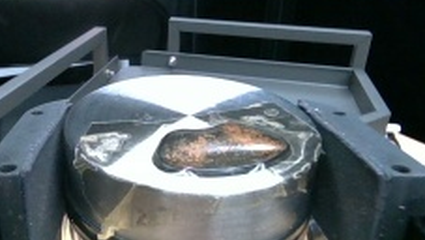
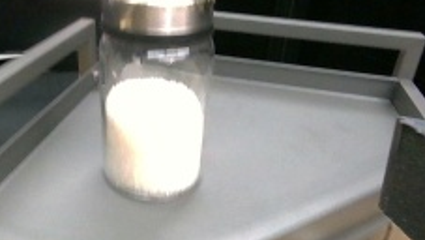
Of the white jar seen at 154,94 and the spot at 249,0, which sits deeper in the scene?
The spot at 249,0
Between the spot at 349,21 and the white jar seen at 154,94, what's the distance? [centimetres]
127.5 centimeters
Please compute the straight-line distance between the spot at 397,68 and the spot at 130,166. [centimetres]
26.0 centimeters
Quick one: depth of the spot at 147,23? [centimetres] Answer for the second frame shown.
18.0 centimeters
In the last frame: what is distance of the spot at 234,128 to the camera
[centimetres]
29.1 centimeters
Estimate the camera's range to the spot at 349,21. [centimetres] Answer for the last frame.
134.6 centimeters
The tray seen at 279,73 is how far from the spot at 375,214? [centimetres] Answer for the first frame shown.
33.9 centimeters
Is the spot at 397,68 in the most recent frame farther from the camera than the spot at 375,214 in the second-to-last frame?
Yes
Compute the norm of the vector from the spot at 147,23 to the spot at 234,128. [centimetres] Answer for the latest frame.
12.9 centimeters
